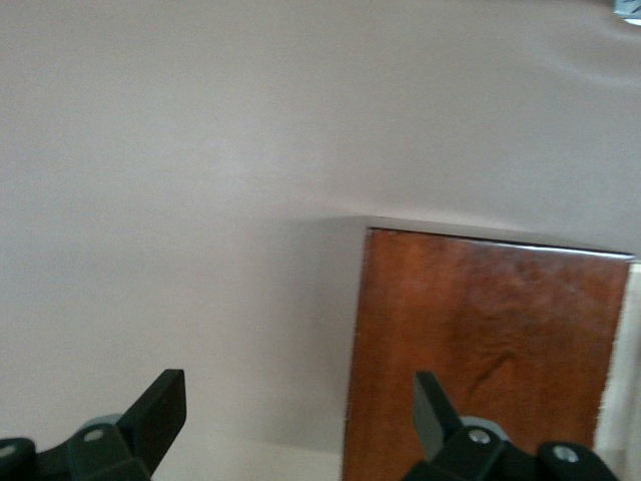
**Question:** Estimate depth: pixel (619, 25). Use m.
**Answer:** about 0.538 m

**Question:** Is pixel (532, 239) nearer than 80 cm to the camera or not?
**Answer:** yes

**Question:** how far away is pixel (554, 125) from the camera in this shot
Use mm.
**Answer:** about 563 mm

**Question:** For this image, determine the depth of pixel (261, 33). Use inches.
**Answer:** about 23.2 in

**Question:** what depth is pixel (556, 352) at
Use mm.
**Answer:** about 391 mm

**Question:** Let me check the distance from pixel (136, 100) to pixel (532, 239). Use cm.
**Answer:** about 65.8 cm

